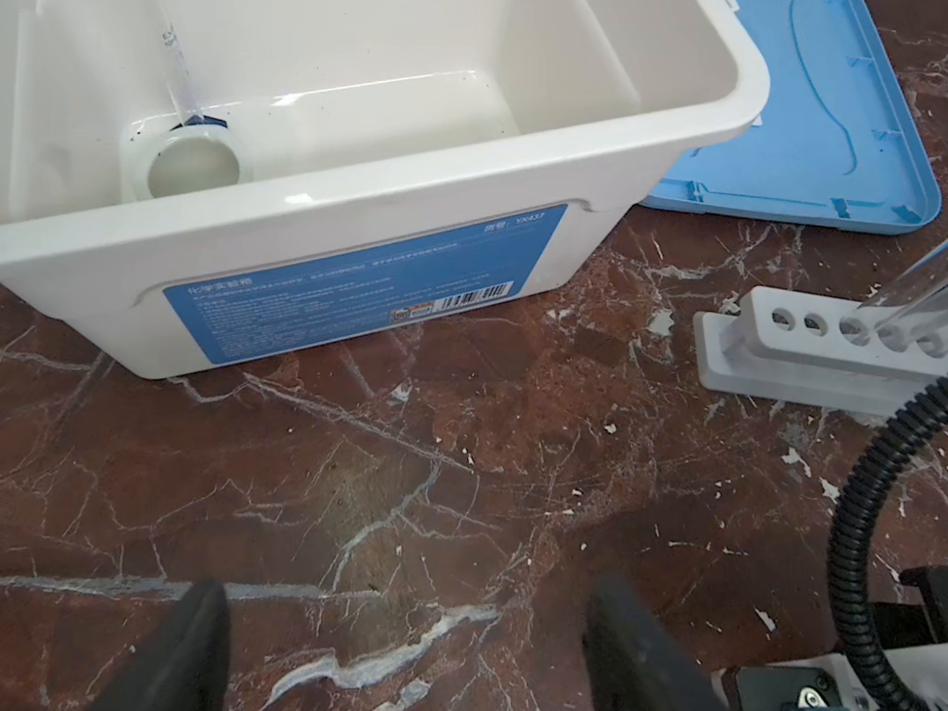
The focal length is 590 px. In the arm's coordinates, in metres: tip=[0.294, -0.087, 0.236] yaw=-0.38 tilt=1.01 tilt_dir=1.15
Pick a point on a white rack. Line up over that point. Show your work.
White rack: at (838, 353)
Going straight down, the gripper lands at: (373, 645)
Error right in the picture ≈ 0.249 m
Error up in the picture ≈ 0.128 m
Picture right, in the arm's axes = (cos(yaw), sin(yaw)) = (cos(-0.38), sin(-0.38)) = (0.929, -0.371)
Picture up, in the arm's axes = (-sin(yaw), cos(yaw)) = (0.371, 0.929)
Move = error right × picture right + error up × picture up = 0.249 × (0.929, -0.371) + 0.128 × (0.371, 0.929) = (0.279, 0.027) m
New position = tip + move = (0.294, -0.087) + (0.279, 0.027) = (0.573, -0.060) m
Length of the move = √(0.279² + 0.027²) = 0.280 m
Lined up before moving (within 0.02 m)? 0.280 ≥ 0.02, so no
